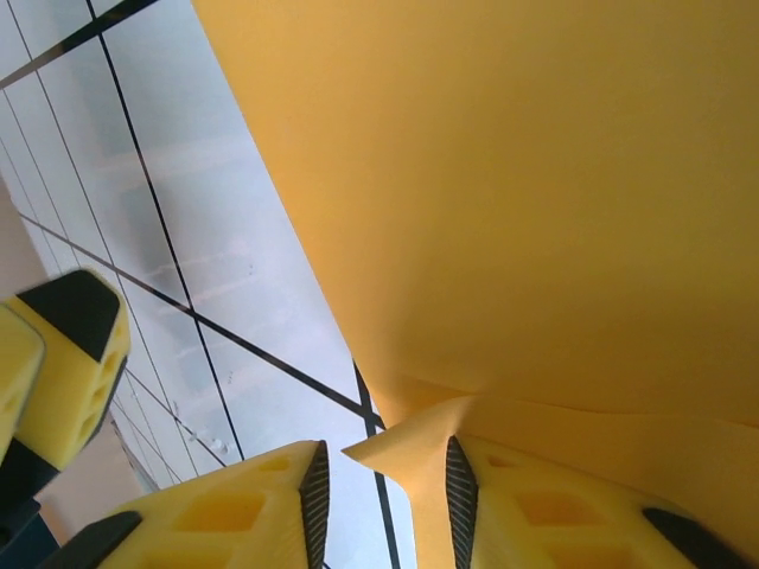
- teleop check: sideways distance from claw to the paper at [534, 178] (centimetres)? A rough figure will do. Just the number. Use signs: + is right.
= +2
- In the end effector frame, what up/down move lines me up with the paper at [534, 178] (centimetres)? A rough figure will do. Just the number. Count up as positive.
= +6
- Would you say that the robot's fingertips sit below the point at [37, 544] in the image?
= no
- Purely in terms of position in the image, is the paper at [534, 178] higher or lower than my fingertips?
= higher
